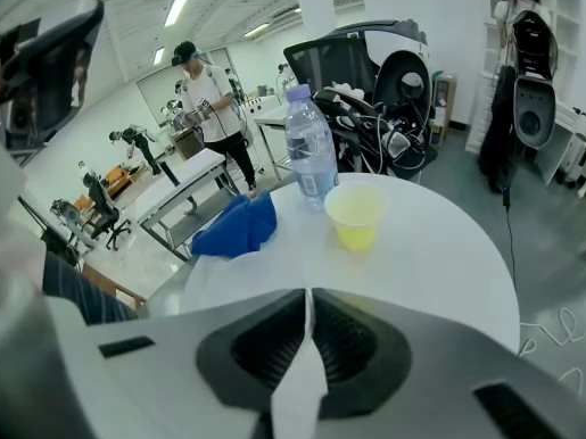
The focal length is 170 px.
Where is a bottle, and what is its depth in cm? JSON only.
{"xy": [310, 143], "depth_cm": 21.4}
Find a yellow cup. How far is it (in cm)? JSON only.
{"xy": [353, 205], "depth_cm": 20.2}
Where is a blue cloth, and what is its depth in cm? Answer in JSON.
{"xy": [247, 223], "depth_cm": 25.1}
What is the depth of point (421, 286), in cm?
17.2
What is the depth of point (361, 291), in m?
0.187
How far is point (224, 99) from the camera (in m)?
1.246
